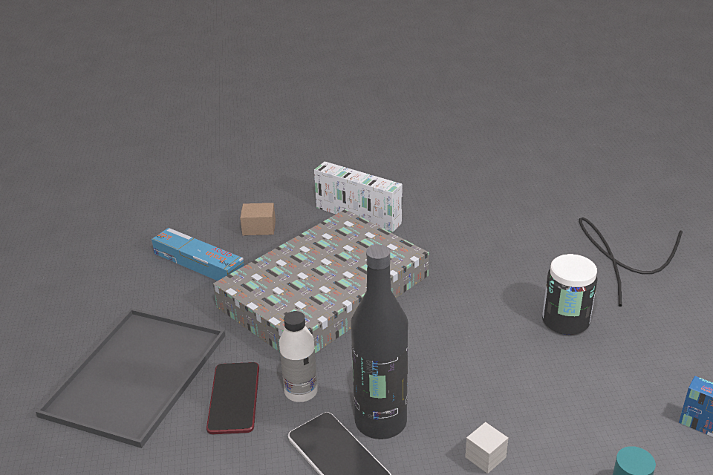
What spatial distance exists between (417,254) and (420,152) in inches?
18.42

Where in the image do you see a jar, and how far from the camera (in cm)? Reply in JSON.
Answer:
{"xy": [570, 294], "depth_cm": 128.5}

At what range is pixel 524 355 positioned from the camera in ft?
4.275

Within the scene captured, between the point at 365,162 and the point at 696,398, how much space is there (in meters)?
0.908

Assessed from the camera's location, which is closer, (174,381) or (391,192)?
(174,381)

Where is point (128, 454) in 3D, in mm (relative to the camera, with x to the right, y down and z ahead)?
(-320, 306, 1159)

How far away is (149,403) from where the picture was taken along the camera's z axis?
1235mm

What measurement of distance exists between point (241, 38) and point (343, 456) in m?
1.635

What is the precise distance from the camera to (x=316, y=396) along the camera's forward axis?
1.241 meters

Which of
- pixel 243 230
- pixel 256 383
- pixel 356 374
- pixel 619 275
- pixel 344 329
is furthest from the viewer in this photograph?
pixel 243 230

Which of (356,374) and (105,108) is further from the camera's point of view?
(105,108)

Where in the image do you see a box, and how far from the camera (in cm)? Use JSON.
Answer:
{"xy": [195, 254], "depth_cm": 149.1}

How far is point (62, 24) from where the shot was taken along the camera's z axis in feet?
8.548

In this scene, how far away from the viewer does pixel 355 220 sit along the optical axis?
1538mm

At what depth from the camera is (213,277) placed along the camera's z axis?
148.4cm

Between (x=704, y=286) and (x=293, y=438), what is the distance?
769 mm

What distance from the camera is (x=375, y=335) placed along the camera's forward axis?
41.82 inches

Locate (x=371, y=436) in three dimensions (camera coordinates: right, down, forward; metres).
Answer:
(0.022, 0.282, 1.169)

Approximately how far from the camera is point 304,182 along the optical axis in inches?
69.33
